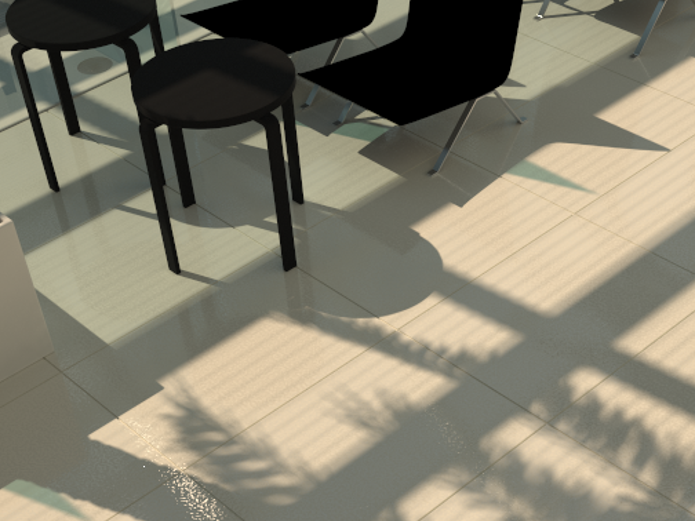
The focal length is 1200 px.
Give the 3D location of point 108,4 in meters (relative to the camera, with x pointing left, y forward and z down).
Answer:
(1.08, 5.86, -1.12)

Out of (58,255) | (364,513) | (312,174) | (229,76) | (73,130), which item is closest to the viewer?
(364,513)

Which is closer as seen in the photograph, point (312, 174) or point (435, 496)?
point (435, 496)

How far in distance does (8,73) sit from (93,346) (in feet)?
6.56

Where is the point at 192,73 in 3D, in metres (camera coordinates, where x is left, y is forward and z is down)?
(0.64, 5.29, -0.75)

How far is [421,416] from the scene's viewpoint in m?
4.64

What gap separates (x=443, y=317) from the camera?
202 inches

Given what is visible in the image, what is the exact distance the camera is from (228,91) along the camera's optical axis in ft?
16.9

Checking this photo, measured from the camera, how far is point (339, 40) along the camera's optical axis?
6.58m

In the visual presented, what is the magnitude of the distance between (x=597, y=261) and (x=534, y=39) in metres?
2.05

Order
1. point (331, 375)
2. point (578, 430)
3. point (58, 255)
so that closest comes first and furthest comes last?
1. point (578, 430)
2. point (331, 375)
3. point (58, 255)

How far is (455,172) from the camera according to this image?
600 centimetres

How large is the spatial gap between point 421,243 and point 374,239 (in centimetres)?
22

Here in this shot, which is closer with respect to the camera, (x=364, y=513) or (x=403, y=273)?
(x=364, y=513)

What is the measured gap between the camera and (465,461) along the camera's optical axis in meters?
4.43

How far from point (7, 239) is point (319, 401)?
134cm

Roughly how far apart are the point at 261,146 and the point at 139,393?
185 centimetres

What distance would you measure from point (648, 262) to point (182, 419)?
2.14m

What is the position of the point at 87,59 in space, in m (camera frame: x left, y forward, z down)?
(1.38, 6.81, -1.03)

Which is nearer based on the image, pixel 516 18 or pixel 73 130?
pixel 516 18

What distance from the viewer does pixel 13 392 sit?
491cm

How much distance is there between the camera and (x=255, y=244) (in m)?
5.63

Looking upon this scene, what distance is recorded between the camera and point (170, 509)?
14.2 feet
